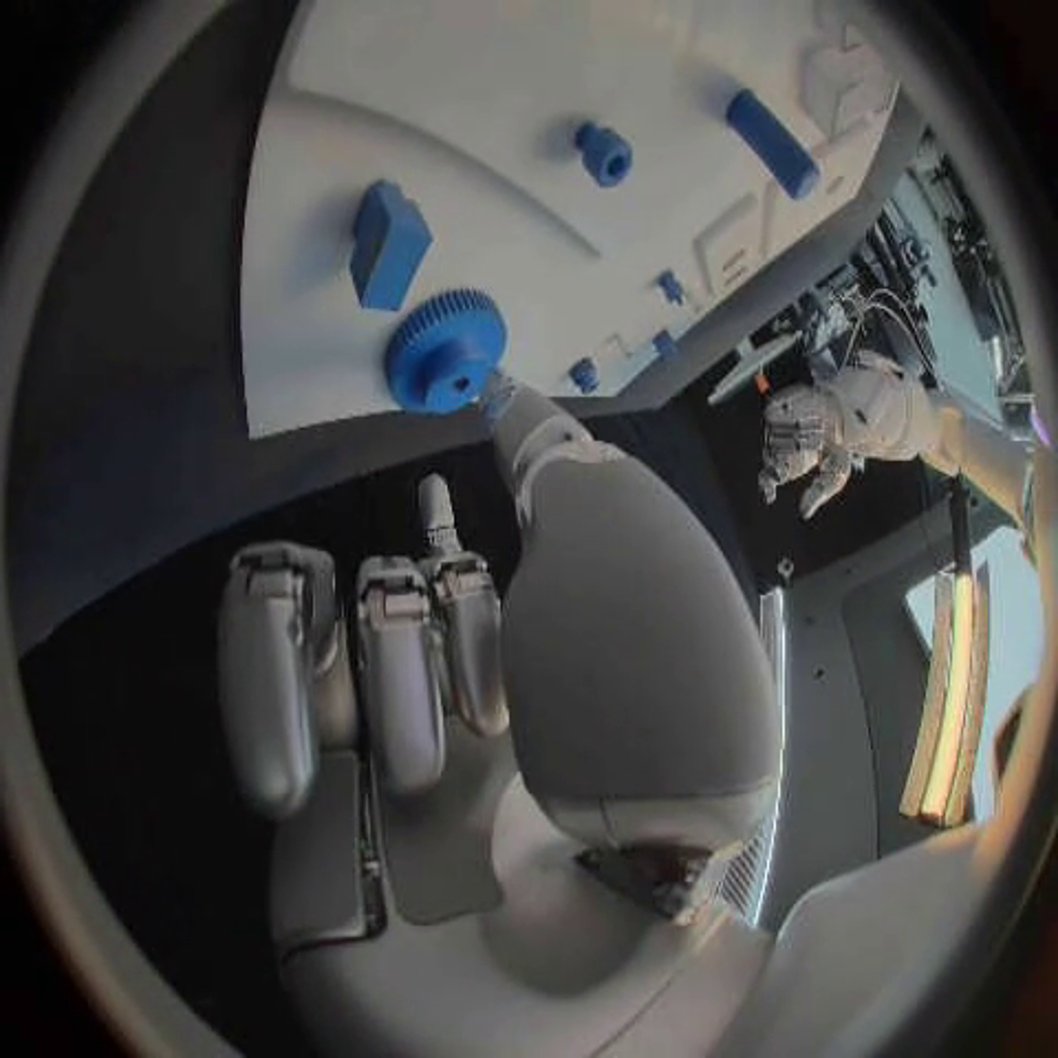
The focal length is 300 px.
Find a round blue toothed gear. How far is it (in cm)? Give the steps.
Pixel: (446, 351)
Endpoints: (397, 401), (495, 303)
Span in the image = √((495 - 397)² + (401 - 303)²) = 139 px
Physical span ≈ 5.6 cm
Distance from the camera = focal length × physical span / span in the image = 300 × 5.6 / 139 = 12.1 cm
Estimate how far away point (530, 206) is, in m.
0.083
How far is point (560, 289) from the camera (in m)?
0.135
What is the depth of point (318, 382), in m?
0.099
